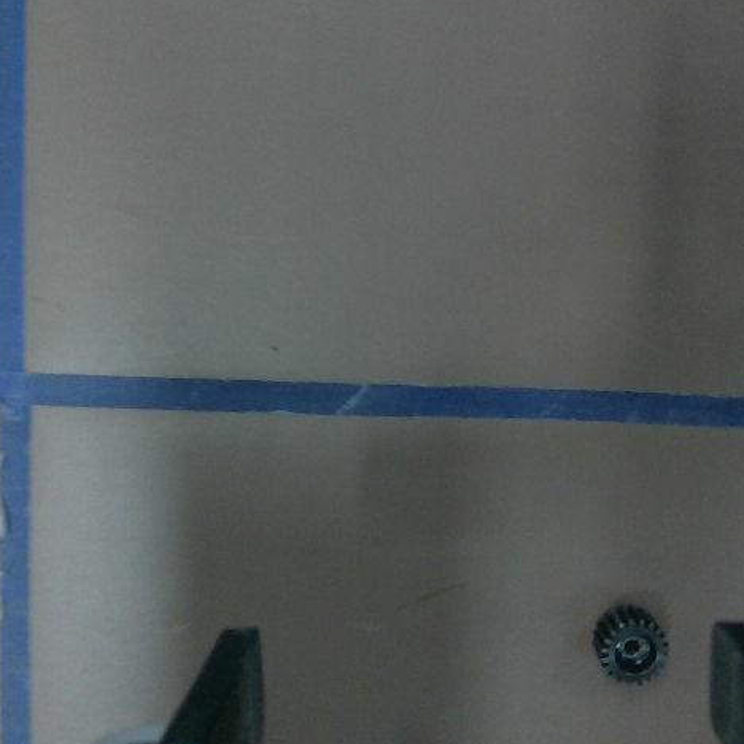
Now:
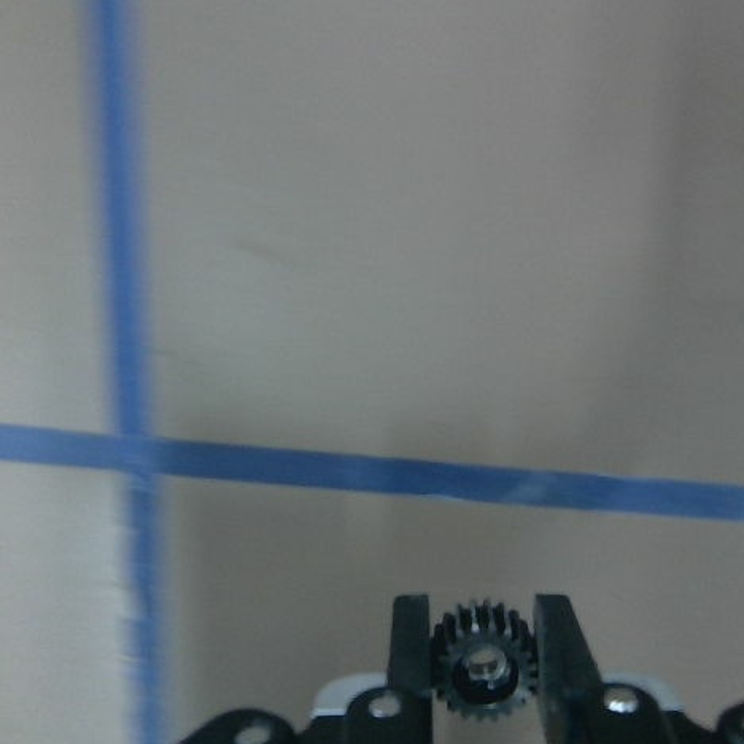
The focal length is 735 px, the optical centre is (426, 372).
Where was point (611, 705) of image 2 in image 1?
on the gripper
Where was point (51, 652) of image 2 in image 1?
out of view
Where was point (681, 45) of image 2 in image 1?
out of view
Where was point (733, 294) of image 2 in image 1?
out of view
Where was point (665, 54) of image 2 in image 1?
out of view
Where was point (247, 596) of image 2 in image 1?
out of view
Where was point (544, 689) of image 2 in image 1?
on the gripper
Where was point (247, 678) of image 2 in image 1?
out of view
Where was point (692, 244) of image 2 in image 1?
out of view
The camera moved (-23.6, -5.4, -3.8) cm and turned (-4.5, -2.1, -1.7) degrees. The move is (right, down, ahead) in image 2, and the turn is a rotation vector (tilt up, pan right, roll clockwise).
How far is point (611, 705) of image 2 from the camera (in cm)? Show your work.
Same point in image 1: it moves with the camera, so can't triangulate
Depth ≈ 11.2 cm
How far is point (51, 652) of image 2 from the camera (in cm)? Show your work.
Same point in image 1: out of view, so can't triangulate
Depth ≈ 23.0 cm
